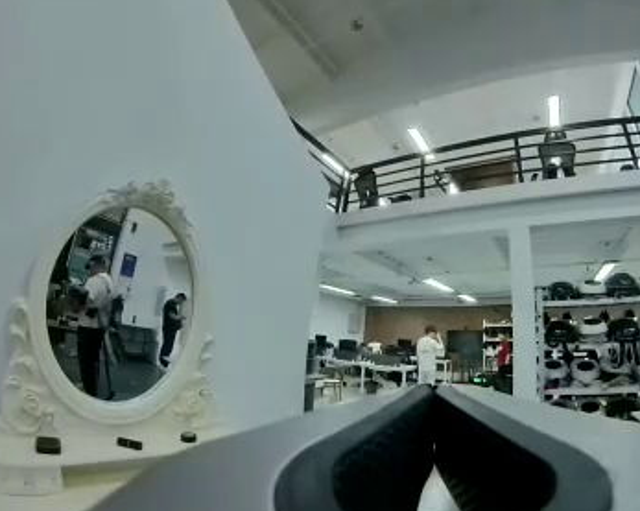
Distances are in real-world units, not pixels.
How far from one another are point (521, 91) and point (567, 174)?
6.981 feet

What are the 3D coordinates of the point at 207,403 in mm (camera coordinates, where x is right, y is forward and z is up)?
(-420, 961, -503)

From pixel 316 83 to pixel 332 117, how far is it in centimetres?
76.3

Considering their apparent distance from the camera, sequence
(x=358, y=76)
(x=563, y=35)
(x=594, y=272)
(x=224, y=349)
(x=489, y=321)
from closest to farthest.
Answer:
(x=224, y=349) → (x=563, y=35) → (x=594, y=272) → (x=358, y=76) → (x=489, y=321)

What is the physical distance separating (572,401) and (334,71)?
5.960m

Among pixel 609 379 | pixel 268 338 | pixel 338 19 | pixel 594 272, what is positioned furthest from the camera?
pixel 338 19

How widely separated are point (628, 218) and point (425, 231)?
2.212 m

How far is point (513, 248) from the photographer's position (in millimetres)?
2249

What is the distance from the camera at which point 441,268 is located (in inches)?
188.28

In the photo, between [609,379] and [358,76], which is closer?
[609,379]

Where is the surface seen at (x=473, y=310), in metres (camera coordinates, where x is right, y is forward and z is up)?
(3.665, 6.044, -1.423)

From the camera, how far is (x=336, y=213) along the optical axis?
3985 millimetres

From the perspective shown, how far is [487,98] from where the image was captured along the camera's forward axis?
12.575ft

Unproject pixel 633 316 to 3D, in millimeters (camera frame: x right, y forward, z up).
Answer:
(2887, 1500, -642)

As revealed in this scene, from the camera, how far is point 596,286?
1.705 metres

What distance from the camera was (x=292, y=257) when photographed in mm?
1372

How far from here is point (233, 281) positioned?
3.687ft

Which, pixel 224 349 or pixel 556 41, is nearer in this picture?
pixel 224 349

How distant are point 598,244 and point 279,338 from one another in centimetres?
393.5

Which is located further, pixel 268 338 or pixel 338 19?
pixel 338 19

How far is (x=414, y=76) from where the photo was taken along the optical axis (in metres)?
3.871

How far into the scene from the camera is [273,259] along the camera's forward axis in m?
1.291

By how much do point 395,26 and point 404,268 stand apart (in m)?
4.143
